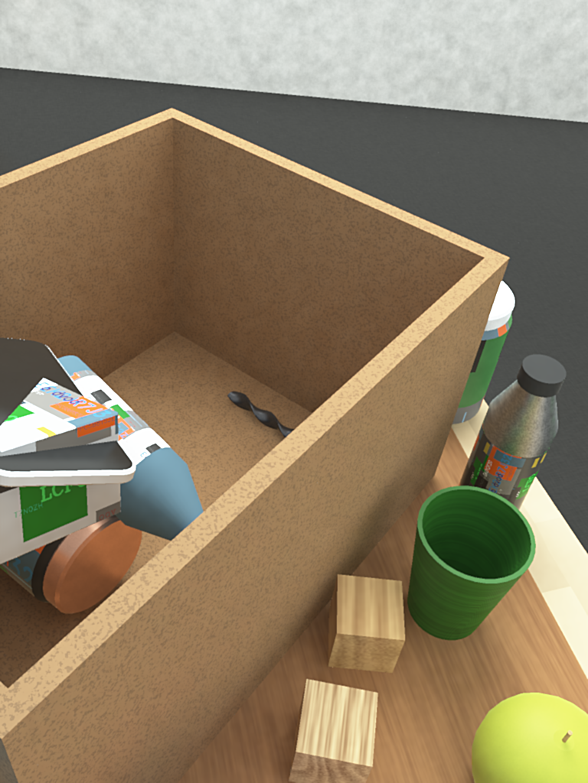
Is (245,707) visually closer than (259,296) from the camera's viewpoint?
Yes

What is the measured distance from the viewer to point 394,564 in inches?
22.97

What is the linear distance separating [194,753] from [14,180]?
382mm

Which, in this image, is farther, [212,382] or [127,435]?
[212,382]

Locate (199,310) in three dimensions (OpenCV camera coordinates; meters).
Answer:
(-0.088, -0.075, 0.712)

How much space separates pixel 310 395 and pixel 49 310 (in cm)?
23.0

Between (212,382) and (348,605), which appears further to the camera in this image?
(212,382)

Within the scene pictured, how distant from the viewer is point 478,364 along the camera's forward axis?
2.116 feet

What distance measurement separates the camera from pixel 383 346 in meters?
0.596

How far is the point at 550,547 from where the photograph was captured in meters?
0.610

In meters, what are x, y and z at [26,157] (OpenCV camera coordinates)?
(-0.903, -0.789, 2.594)

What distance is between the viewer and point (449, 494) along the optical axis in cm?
52.5

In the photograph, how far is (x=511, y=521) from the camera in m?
0.520

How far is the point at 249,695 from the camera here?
495 millimetres

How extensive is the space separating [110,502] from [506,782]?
10.44 inches

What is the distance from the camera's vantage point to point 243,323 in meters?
0.683

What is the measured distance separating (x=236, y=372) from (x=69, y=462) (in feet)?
1.145
